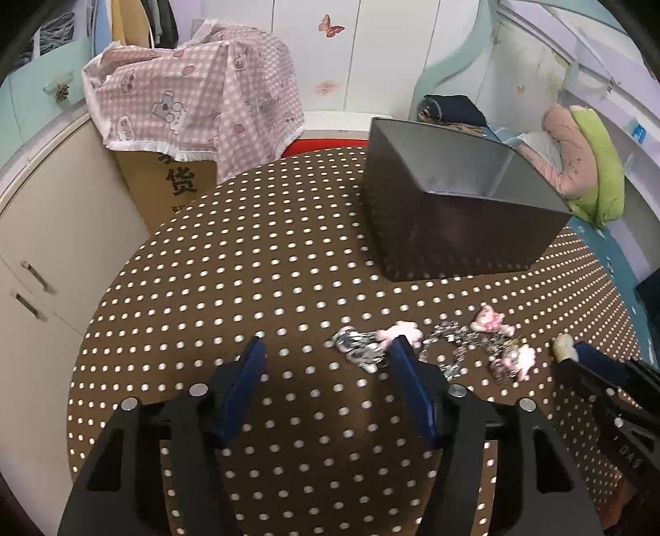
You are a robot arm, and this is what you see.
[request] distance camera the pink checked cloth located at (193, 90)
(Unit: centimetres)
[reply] approx. 40.9 cm
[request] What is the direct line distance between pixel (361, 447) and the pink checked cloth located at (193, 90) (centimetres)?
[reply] approx. 68.5 cm
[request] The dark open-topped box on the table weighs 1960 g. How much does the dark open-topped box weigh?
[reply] The dark open-topped box weighs 1960 g.
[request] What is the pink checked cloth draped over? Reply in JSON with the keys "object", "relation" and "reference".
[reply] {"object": "pink checked cloth", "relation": "on", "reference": "cardboard box"}
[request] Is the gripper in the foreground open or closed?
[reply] The gripper is open, with its blue-tipped jaws spread apart.
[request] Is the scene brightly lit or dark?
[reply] The scene is brightly lit.
